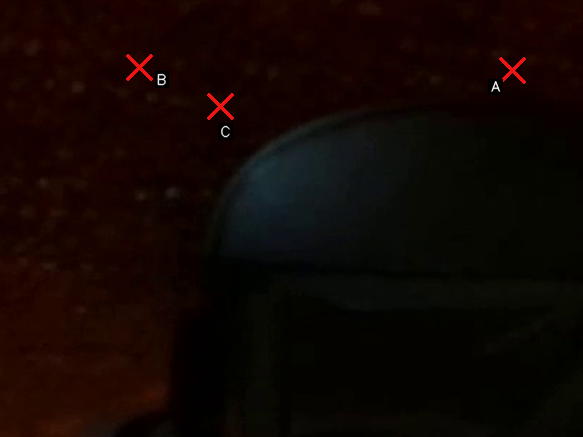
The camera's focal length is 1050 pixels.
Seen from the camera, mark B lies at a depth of 5 inches.
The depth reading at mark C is 5 inches.
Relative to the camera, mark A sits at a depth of 5 inches.
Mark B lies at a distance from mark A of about 2 inches.
